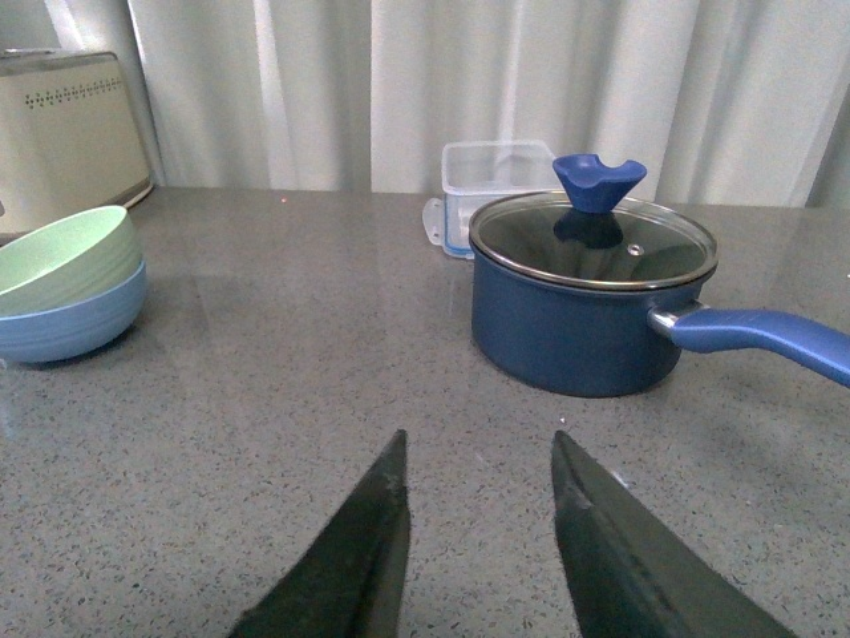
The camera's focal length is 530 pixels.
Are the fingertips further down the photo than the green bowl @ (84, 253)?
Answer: Yes.
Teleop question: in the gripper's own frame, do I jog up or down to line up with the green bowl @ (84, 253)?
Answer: The gripper should go down.
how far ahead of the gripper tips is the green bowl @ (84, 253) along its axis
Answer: 0.240m from the fingertips.
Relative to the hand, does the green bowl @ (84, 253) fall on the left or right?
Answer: Hmm, left.
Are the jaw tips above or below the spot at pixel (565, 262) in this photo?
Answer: In the photo, the jaw tips are below the spot at pixel (565, 262).
